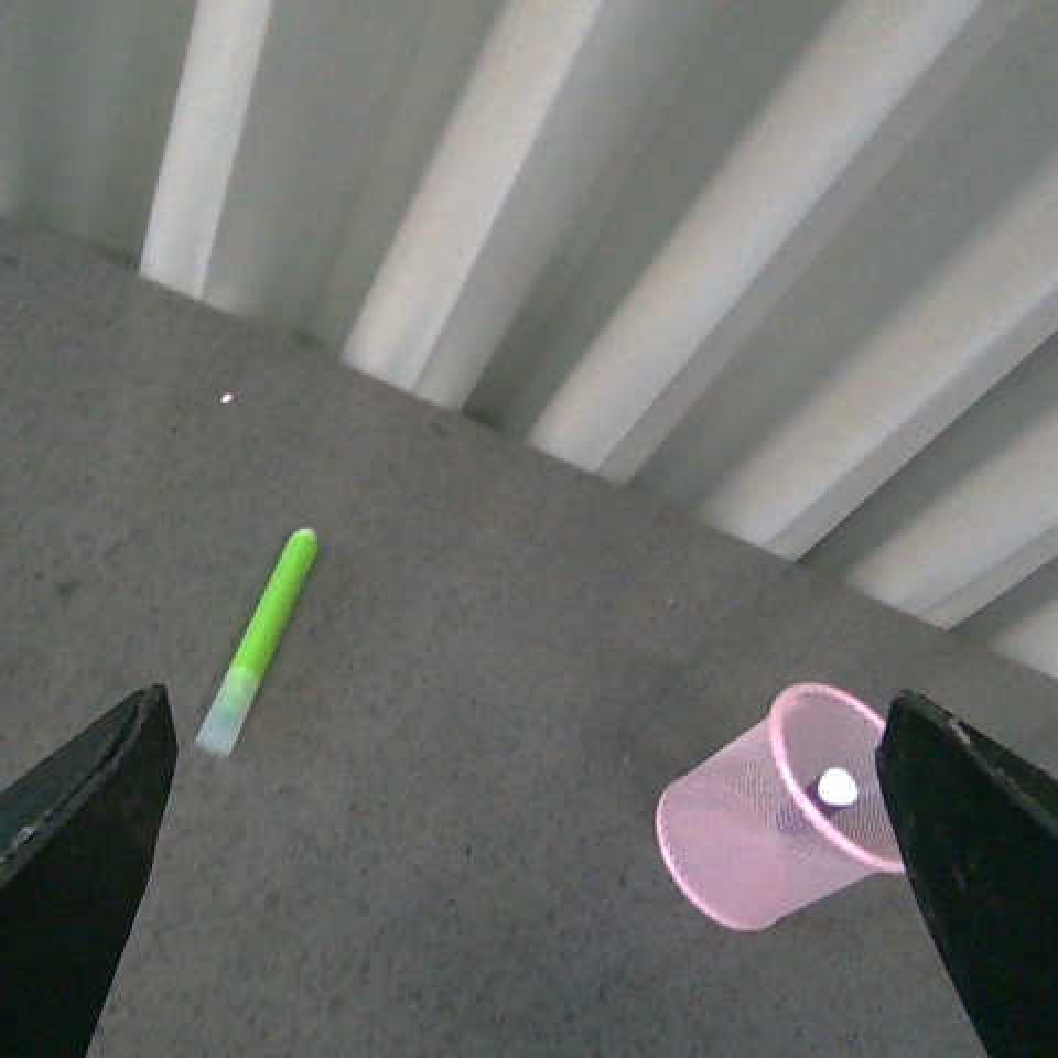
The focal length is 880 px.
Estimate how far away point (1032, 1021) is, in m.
0.078
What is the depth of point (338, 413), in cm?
54.6
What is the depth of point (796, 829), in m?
0.366
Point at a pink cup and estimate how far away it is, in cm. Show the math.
Pixel: (757, 847)
Edge pixels: (750, 732), (816, 897)
Size in the image = sqrt((816 - 750)^2 + (897 - 732)^2) = 178 px
Physical size ≈ 7.5 cm
Distance from the camera = focal length * physical size / size in the image = 880 * 7.5 / 178 = 37.1 cm
